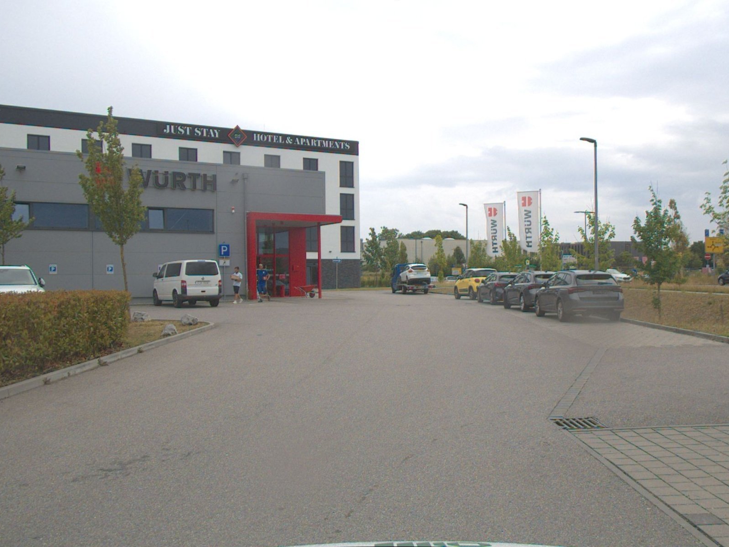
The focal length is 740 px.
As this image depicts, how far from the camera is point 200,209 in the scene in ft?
124

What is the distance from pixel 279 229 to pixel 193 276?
12.6 meters

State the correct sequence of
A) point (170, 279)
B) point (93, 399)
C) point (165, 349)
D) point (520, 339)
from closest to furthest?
point (93, 399)
point (165, 349)
point (520, 339)
point (170, 279)

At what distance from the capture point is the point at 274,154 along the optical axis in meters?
71.9

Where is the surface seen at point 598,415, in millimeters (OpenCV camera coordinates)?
(2461, 1426, 7662)

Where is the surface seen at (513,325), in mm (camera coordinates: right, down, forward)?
(4115, 1365, 20124)

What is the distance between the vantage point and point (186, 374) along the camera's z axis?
11.1m

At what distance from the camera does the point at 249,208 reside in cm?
3899

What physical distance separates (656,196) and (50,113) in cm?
5021

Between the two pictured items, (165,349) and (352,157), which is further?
(352,157)

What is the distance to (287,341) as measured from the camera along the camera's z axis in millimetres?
16236

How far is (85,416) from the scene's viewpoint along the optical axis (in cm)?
796

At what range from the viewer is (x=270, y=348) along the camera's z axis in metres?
14.7

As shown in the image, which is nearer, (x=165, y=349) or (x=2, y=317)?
(x=2, y=317)

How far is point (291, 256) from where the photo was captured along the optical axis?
1752 inches

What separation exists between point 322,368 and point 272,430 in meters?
4.66

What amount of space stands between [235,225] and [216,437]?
32396mm

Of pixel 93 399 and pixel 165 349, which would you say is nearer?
pixel 93 399

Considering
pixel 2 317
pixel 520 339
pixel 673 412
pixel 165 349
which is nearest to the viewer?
pixel 673 412

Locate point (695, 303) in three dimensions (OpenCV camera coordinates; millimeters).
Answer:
(15619, 1357, 34132)

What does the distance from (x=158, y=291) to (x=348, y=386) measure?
26.3m

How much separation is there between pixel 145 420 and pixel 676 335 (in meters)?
12.6

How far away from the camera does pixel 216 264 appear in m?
32.3
